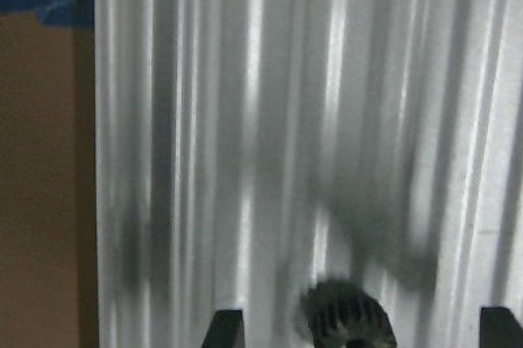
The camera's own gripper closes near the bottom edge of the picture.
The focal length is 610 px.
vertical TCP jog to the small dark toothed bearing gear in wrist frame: down 1 mm
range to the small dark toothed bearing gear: 160 mm
